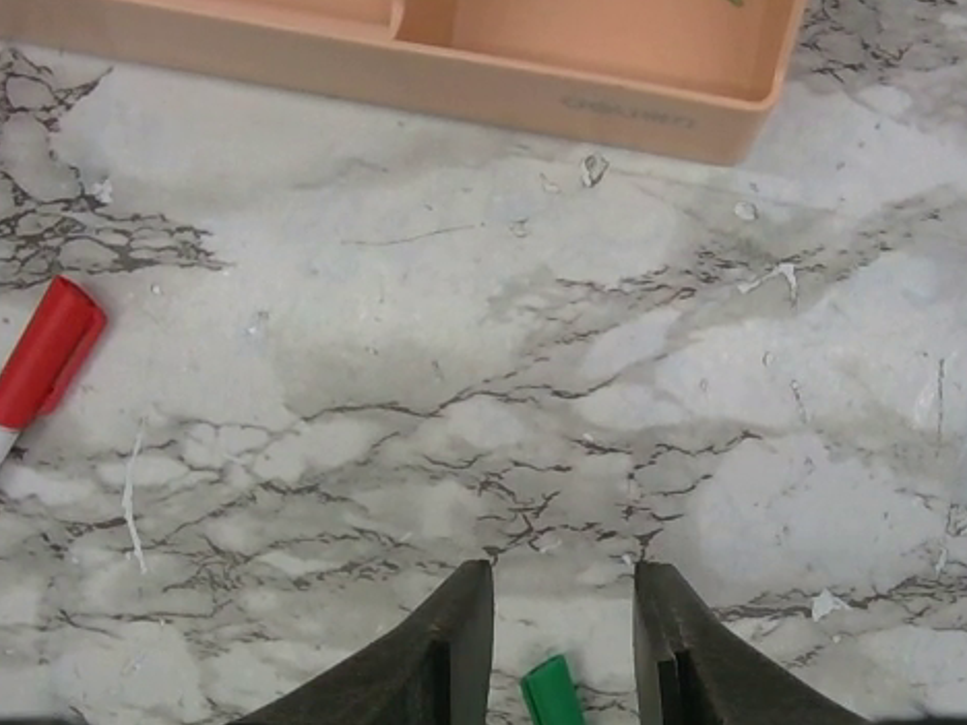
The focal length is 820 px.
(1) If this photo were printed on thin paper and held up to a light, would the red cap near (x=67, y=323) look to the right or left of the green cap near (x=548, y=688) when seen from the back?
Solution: right
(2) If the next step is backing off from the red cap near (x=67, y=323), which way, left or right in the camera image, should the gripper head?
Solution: right
